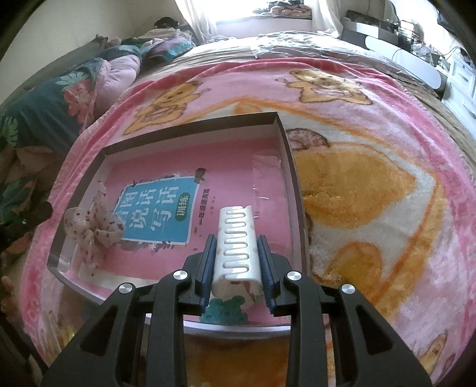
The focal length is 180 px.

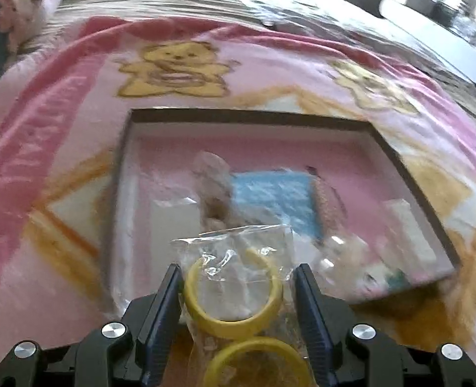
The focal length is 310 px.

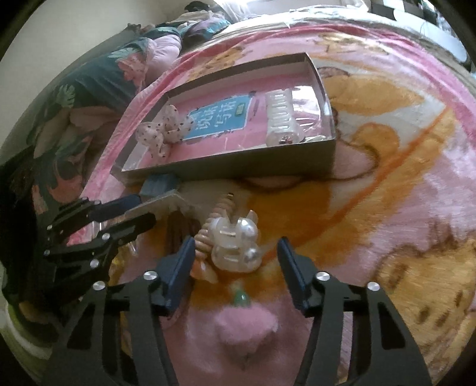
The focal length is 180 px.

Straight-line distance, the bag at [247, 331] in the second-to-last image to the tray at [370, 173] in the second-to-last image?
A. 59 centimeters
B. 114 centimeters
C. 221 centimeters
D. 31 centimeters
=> D
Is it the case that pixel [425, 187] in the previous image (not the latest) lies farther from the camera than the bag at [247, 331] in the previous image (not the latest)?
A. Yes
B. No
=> A
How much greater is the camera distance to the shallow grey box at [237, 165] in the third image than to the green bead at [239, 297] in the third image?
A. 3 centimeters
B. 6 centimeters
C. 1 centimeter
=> B
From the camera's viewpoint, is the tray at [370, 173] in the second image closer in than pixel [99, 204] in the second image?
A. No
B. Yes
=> A
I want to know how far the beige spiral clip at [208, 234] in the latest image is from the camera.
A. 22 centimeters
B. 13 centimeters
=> B
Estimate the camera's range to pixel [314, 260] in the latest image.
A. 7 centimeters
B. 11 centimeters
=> B
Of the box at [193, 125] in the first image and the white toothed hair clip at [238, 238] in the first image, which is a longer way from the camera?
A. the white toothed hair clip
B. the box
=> B
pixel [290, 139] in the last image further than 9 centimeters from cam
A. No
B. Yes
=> B
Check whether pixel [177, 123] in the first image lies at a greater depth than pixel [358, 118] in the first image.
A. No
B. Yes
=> B
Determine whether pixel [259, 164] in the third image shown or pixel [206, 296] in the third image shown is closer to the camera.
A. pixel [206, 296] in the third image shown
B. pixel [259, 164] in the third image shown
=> A
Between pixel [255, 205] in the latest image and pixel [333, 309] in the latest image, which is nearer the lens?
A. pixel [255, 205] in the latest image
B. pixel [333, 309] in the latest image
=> B
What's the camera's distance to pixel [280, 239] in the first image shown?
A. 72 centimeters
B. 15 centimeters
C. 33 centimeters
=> B
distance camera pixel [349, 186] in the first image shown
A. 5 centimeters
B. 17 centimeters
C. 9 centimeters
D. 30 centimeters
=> B
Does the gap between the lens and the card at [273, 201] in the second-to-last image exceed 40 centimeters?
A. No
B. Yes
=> A
